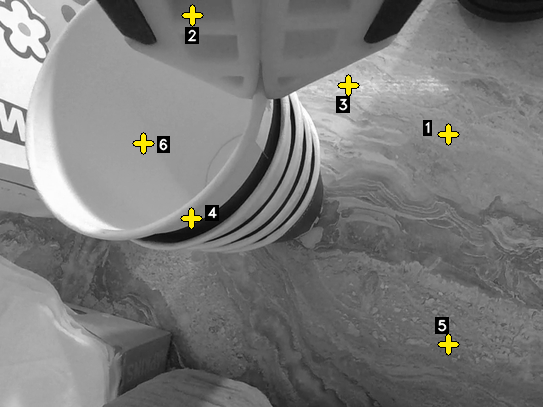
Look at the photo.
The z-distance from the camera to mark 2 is 58 mm.
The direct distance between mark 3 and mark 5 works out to 206 mm.
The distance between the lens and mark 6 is 146 mm.
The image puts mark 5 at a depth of 225 mm.
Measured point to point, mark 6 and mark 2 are 98 mm apart.
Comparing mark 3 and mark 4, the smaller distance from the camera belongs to mark 4.
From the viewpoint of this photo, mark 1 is 244 mm away.
